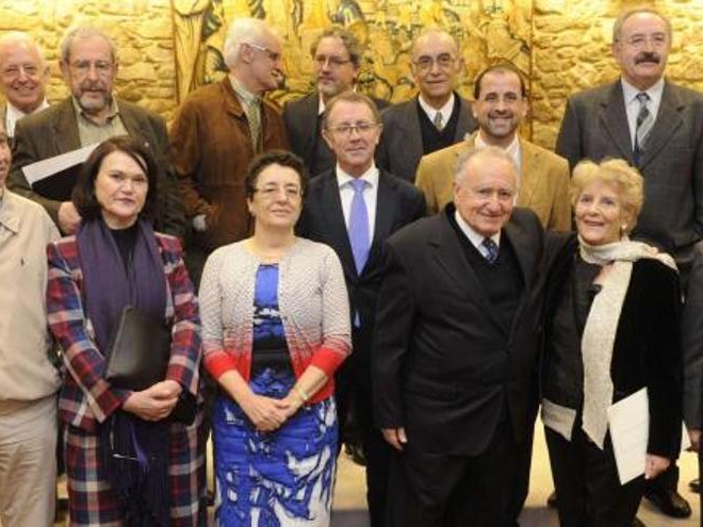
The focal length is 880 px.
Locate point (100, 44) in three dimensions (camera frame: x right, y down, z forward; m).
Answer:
(-0.95, -0.83, 3.35)

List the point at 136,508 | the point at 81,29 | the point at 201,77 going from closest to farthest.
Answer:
the point at 136,508 < the point at 81,29 < the point at 201,77

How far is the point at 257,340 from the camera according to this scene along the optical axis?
2.67m

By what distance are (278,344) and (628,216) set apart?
115 centimetres

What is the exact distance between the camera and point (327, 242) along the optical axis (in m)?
3.06

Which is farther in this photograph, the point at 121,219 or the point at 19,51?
the point at 19,51

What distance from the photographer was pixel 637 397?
8.64 feet

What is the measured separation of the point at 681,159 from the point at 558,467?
1378mm

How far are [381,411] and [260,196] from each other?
2.54ft

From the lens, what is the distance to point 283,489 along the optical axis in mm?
2700

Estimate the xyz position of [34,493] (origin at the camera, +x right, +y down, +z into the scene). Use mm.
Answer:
(-938, 681, 2614)

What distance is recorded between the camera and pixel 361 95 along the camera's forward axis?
3.24m

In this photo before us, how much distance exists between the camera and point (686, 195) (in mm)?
3494

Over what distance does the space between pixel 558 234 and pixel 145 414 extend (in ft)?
4.60

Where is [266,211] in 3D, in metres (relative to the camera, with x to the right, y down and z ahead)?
(-0.26, -0.16, 2.72)

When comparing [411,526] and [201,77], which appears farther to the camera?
[201,77]

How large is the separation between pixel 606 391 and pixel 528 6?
15.7 feet

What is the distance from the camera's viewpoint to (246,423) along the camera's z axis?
270 cm

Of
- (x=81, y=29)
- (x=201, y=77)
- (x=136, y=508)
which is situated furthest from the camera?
(x=201, y=77)

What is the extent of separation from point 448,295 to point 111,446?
1.09 meters

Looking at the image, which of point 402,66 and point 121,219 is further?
point 402,66

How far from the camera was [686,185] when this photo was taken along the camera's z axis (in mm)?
3490

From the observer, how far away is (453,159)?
11.0 feet
